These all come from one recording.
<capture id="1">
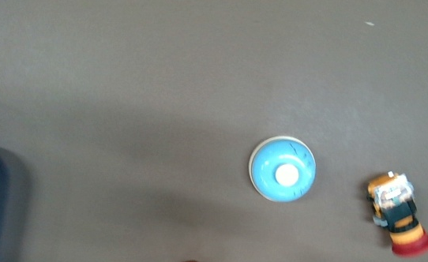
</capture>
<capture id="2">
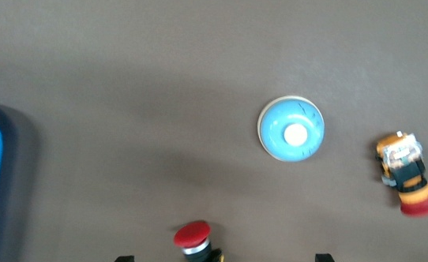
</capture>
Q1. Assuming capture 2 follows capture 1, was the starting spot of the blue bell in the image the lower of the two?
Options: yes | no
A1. yes

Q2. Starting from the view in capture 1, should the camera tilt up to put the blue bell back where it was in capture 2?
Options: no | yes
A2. no

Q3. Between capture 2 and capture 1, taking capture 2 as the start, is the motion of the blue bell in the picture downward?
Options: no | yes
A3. yes

